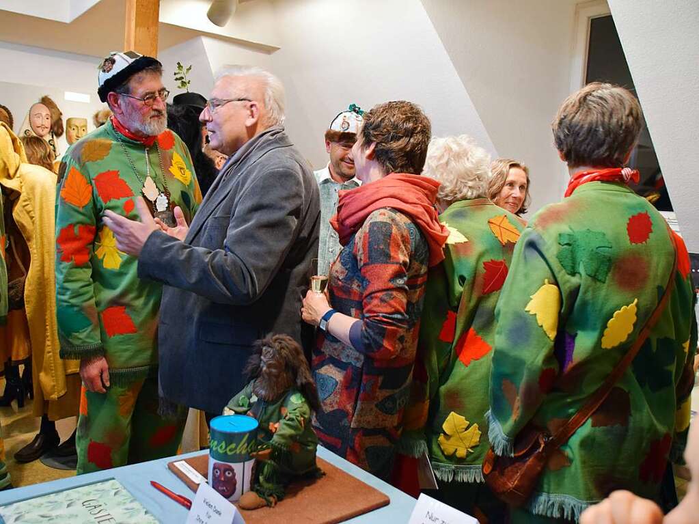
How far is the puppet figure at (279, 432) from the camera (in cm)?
107.9
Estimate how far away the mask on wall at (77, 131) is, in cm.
506.6
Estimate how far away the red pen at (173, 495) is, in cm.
105.5
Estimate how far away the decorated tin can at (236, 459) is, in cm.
100.4
